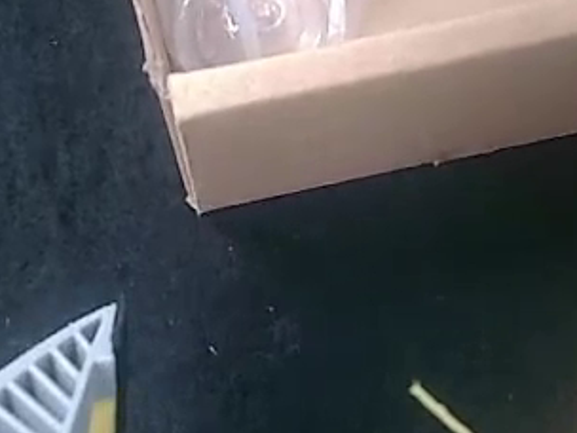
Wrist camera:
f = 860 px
(1) Could you estimate how far the point at 137,428 is from the camera? Reply in plain English.
Solution: Roughly 16.6 centimetres.
(2) Estimate depth: the point at 270,103. Reply in plain English.
Solution: Somewhere near 13.7 centimetres.
(3) Please compare the point at 390,63 and the point at 342,179 and say which is nearer to the camera. Reply in plain English.
Solution: The point at 390,63 is nearer the lens.
(4) Based on this photo, what's the distance between the point at 255,44 and the point at 390,63? Reply in plain English.
Solution: That's roughly 5.8 centimetres.
(5) How far away from the viewer does the point at 109,274 sit? Reply in plain English.
Solution: I'd estimate 17.7 centimetres.
